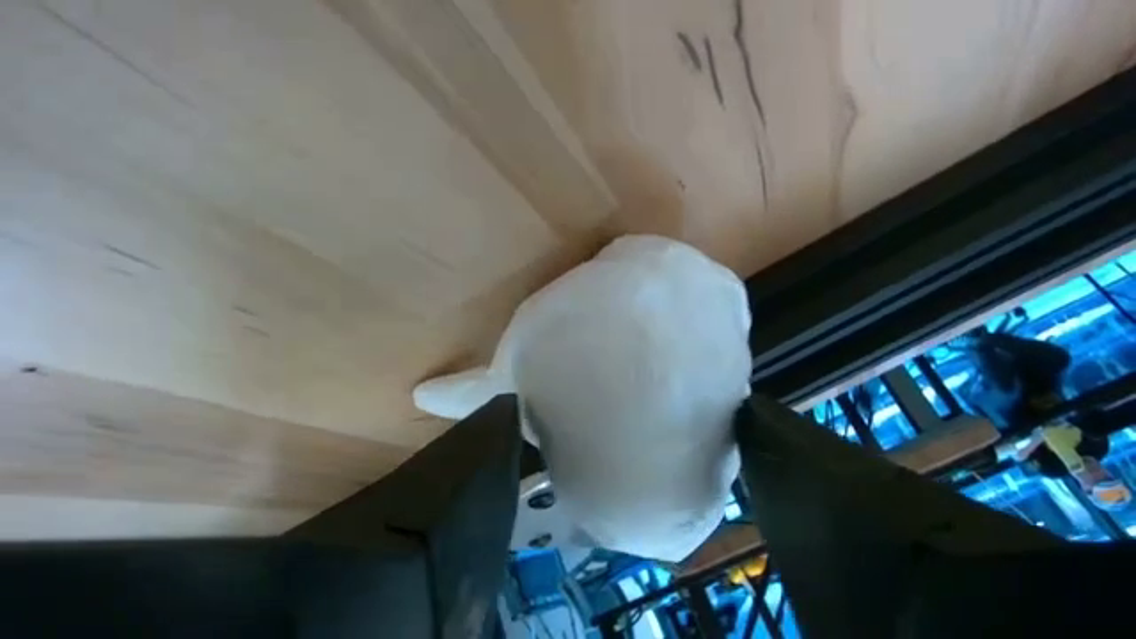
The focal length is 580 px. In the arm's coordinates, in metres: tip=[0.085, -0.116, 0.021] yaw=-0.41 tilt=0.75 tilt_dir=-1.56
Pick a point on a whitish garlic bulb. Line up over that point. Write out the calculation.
Whitish garlic bulb: pixel (631, 391)
Where the gripper would land: (631, 420)
Offset right in the picture ≈ -0.002 m
Offset up in the picture ≈ 0.014 m
Picture right, in the arm's axes = (cos(yaw), sin(yaw)) = (cos(-0.41), sin(-0.41)) = (0.917, -0.399)
Picture up, in the arm's axes = (-sin(yaw), cos(yaw)) = (0.399, 0.917)
Move = offset right × picture right + offset up × picture up = -0.002 × (0.917, -0.399) + 0.014 × (0.399, 0.917) = (0.004, 0.014) m
New position = tip + move = (0.085, -0.116) + (0.004, 0.014) = (0.089, -0.102) m
Distance to move = √(0.004² + 0.014²) = 0.015 m
Lined up before moving (within 0.02 m)? 0.015 < 0.02, so yes
